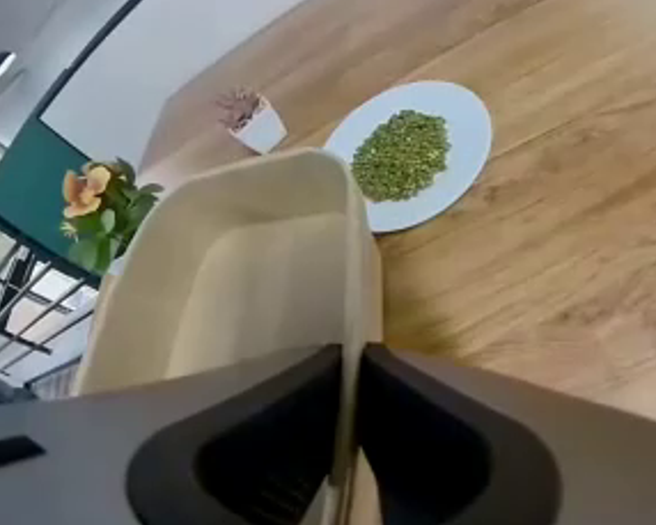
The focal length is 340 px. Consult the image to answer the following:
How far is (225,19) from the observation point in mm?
632

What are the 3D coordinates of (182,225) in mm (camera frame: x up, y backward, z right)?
(16, -170, -74)

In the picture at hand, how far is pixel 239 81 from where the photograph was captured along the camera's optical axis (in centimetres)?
55.7

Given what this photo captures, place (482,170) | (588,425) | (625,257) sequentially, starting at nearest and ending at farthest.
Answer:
1. (588,425)
2. (625,257)
3. (482,170)

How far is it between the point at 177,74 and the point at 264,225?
78.0 centimetres

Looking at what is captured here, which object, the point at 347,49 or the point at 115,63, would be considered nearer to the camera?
the point at 347,49

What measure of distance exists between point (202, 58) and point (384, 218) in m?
0.72

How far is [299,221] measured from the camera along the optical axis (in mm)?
169

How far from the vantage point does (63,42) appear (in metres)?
4.37

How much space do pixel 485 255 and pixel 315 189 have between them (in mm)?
119

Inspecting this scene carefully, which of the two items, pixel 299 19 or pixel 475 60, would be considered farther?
pixel 299 19

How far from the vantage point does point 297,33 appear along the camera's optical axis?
527 mm

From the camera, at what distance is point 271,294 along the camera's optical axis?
16.8 centimetres

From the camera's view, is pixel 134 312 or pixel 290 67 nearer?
pixel 134 312

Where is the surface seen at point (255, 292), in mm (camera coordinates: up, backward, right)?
(-15, -170, -35)

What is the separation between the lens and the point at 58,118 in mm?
780

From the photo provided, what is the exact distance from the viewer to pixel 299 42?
50.0 cm

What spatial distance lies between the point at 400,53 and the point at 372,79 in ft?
0.15

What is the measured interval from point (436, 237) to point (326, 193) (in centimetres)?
10.7

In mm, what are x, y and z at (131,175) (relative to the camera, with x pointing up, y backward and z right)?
(79, -319, -198)

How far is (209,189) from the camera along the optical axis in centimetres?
16.3

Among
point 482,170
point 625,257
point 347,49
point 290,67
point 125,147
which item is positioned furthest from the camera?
point 125,147

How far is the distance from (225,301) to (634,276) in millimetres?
214
